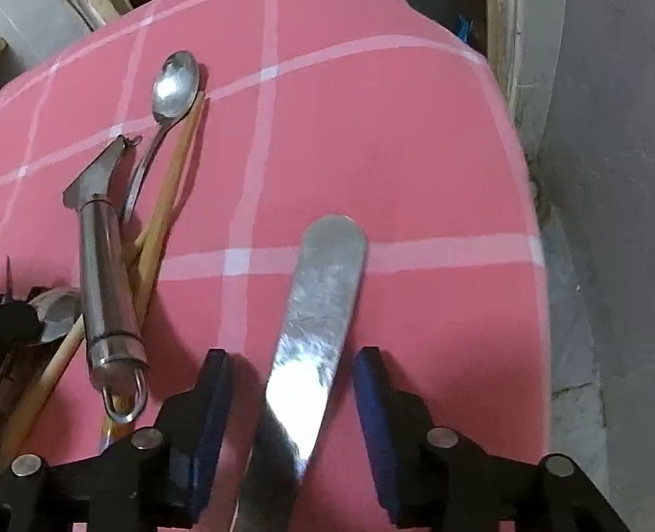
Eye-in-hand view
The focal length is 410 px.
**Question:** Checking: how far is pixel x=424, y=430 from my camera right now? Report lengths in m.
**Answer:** 0.082 m from the camera.

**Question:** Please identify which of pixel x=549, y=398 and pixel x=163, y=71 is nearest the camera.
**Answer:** That would be pixel x=549, y=398.

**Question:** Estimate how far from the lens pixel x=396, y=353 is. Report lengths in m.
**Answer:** 0.109 m, roughly.

